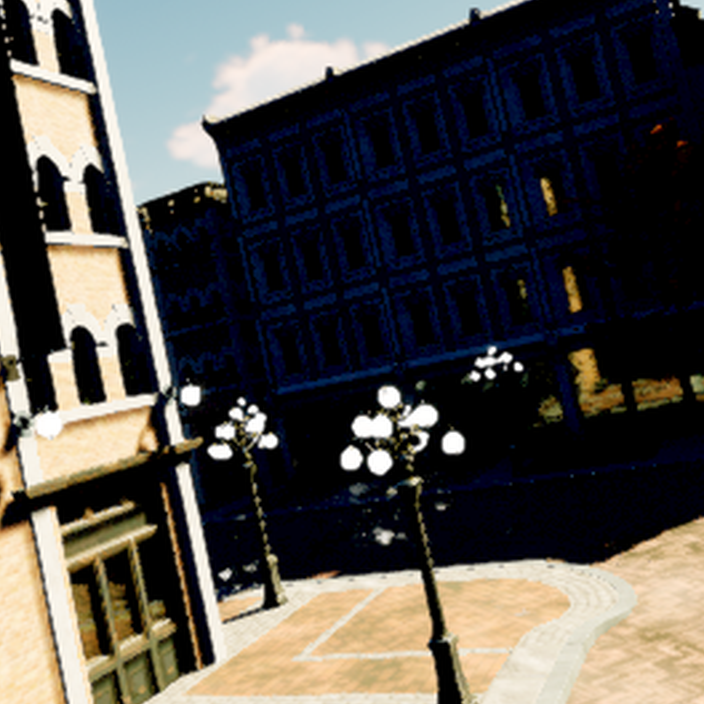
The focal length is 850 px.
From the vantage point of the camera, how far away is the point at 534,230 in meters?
26.2

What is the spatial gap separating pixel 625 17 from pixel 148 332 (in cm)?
1837

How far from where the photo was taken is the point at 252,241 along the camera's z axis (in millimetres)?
30228

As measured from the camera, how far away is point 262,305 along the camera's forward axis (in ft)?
99.1

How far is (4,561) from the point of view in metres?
9.99

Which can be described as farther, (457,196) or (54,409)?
(457,196)

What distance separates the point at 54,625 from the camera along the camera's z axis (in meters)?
10.4

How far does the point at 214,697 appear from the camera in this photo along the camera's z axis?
11.7 meters

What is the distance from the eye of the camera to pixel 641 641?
11.1 metres

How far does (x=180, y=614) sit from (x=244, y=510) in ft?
52.0

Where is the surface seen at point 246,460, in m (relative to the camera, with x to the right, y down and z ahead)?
(-1.99, 1.97, 15.79)

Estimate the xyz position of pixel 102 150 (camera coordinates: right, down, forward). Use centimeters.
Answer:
(-398, -322, 1325)

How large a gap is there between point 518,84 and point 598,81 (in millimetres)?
2354

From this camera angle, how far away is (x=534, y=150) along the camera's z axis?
25.9m

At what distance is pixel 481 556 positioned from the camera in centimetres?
1693

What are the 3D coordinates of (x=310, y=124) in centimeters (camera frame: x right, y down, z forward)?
(-148, -787, 2895)

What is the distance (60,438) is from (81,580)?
1969mm

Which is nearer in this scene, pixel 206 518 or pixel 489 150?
pixel 489 150

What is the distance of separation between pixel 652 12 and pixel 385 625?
1944 centimetres

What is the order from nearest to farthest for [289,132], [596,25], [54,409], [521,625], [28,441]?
[28,441] → [54,409] → [521,625] → [596,25] → [289,132]

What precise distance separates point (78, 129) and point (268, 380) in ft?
59.5

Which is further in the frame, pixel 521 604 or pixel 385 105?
pixel 385 105

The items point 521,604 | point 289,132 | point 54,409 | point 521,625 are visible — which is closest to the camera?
point 54,409
